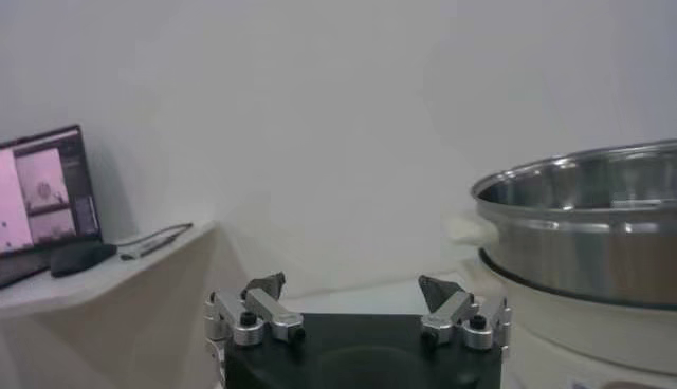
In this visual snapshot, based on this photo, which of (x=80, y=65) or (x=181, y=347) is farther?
(x=181, y=347)

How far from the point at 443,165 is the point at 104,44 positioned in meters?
0.74

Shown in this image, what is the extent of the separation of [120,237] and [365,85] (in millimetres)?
639

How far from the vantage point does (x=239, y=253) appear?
0.75m

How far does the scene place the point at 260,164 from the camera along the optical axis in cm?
71.1

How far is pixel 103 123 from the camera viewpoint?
747 millimetres

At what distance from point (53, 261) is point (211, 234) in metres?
0.28

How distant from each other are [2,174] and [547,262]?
101.6 cm

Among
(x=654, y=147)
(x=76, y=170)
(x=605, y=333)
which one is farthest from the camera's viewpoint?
(x=76, y=170)

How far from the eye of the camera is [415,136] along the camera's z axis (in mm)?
656

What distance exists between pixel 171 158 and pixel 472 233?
0.64m

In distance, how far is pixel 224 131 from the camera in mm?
711

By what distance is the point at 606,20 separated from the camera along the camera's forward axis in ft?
1.87

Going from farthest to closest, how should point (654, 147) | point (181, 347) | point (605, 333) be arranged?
point (181, 347) > point (654, 147) > point (605, 333)

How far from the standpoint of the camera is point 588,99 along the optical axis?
1.956ft

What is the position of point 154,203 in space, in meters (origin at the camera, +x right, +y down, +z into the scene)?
(-0.408, 0.016, 0.762)

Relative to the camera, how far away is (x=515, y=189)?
447 mm

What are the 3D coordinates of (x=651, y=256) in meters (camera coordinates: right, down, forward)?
(0.217, 0.042, 0.240)

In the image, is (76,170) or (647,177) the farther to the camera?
(76,170)

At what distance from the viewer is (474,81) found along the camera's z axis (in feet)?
2.04

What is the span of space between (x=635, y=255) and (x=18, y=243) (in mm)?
1043

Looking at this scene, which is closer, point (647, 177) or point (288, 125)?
point (647, 177)

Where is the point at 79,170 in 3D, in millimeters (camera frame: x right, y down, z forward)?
(-534, -52, 706)
